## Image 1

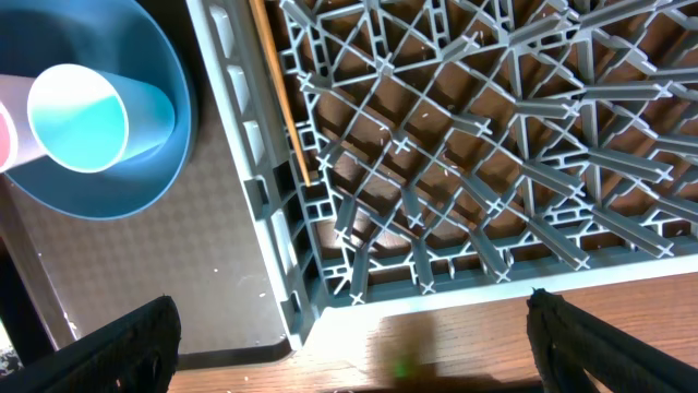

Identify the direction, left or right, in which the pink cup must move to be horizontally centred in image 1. Right.
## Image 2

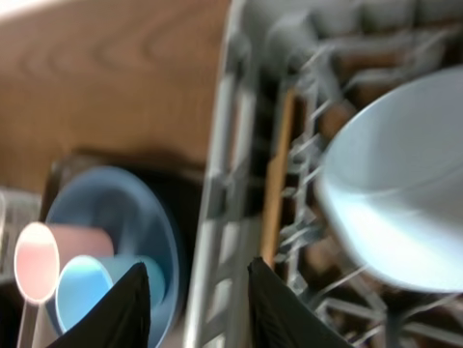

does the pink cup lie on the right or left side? Left.
